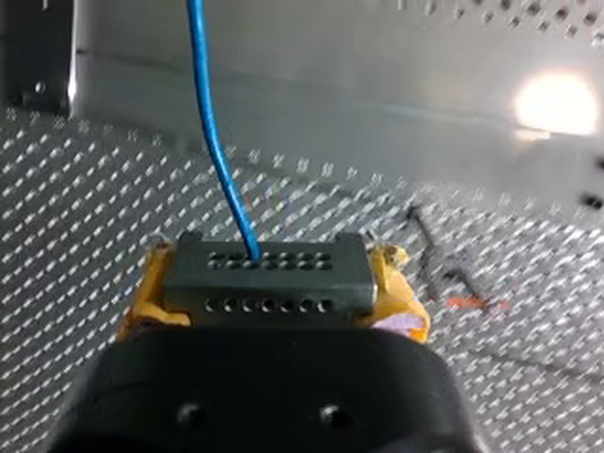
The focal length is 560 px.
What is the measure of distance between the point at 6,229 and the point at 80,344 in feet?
0.40

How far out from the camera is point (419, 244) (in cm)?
47.0

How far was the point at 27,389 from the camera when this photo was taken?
53.0 centimetres

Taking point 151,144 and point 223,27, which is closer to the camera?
point 223,27

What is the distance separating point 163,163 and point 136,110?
0.05 meters

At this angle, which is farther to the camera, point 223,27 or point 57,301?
point 57,301

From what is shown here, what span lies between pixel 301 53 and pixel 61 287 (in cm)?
29.1

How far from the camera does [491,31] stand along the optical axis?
41.6cm

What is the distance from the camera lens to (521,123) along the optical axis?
436mm

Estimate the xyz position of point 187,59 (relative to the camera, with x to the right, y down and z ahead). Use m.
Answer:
(-0.087, -0.127, 0.429)

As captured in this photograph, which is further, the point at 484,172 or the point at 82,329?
the point at 82,329

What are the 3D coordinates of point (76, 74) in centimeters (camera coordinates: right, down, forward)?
(-17.6, -11.9, 43.5)

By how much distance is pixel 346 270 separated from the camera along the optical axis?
0.12 m

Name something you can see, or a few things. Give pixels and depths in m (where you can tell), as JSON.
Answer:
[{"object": "black connector", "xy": [265, 270], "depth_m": 0.116}, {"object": "blue cable", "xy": [212, 140]}]

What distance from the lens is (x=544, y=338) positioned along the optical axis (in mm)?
492

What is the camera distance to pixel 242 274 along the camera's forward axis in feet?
0.38

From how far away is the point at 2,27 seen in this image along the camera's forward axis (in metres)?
0.42

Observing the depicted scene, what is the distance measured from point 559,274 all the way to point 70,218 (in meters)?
0.41
